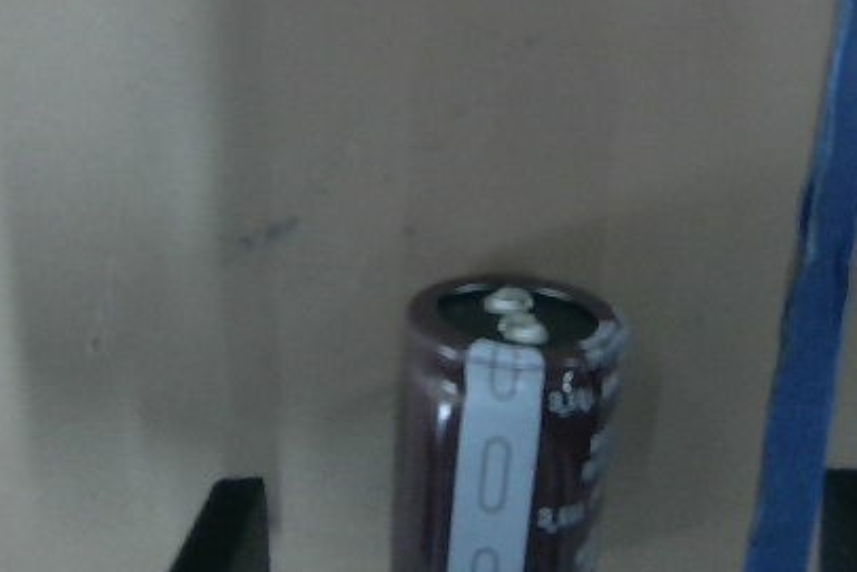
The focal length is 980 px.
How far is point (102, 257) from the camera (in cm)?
14.4
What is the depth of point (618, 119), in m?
0.145
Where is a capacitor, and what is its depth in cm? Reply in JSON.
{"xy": [508, 392], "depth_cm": 12.1}
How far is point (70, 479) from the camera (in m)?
0.152
